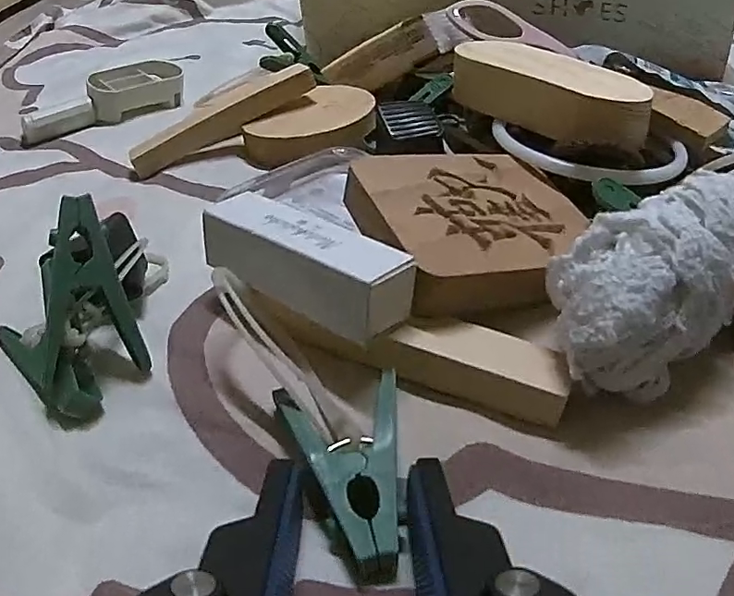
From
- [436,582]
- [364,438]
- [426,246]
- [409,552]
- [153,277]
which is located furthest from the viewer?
[153,277]

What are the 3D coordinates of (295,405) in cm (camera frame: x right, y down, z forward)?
(-1.7, 2.6, 13.6)

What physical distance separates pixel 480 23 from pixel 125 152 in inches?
7.86

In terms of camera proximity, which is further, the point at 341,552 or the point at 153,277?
the point at 153,277

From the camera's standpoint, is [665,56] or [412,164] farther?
[665,56]

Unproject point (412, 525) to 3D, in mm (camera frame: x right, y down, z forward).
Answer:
(9, 45, 106)

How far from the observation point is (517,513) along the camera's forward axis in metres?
0.116

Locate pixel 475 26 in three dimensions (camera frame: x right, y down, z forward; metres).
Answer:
(0.057, -0.143, 0.272)

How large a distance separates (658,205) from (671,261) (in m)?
0.018

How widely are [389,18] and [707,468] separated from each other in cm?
31.5

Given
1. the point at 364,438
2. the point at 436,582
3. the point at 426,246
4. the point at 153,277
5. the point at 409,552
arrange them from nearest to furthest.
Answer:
the point at 436,582
the point at 409,552
the point at 364,438
the point at 426,246
the point at 153,277

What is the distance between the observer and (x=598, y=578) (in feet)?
0.329

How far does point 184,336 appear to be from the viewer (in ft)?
0.530

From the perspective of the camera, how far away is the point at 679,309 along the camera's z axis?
119 millimetres

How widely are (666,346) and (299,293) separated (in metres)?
0.093

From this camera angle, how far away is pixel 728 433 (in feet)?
0.404

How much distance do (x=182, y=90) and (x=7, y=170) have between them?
124mm

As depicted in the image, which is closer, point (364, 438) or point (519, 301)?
point (364, 438)

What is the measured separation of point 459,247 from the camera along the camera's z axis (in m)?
0.156

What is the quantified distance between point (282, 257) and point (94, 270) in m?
0.051

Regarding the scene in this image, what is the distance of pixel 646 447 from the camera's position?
0.124 m

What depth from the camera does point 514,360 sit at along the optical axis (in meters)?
0.139

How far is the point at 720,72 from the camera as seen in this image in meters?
0.335
